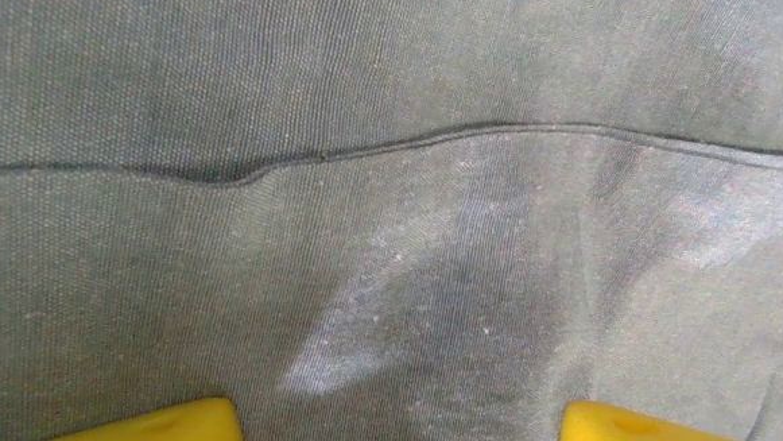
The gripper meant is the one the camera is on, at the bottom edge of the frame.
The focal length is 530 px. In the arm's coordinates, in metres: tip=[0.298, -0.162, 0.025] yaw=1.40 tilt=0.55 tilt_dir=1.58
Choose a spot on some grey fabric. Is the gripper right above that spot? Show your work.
Grey fabric: pixel (400, 310)
Going straight down, the gripper lands at: (364, 390)
Error right in the picture ≈ 0.007 m
Error up in the picture ≈ 0.015 m
Picture right, in the arm's axes = (cos(yaw), sin(yaw)) = (cos(1.40), sin(1.40)) = (0.170, 0.985)
Picture up, in the arm's axes = (-sin(yaw), cos(yaw)) = (-0.985, 0.170)
Move = error right × picture right + error up × picture up = 0.007 × (0.170, 0.985) + 0.015 × (-0.985, 0.170) = (-0.014, 0.009) m
Goal = tip + move = (0.298, -0.162) + (-0.014, 0.009) = (0.284, -0.153) m
Length of the move = √((-0.014)² + 0.009²) = 0.017 m
Lined up (within 0.02 m)? 0.017 < 0.02, so yes
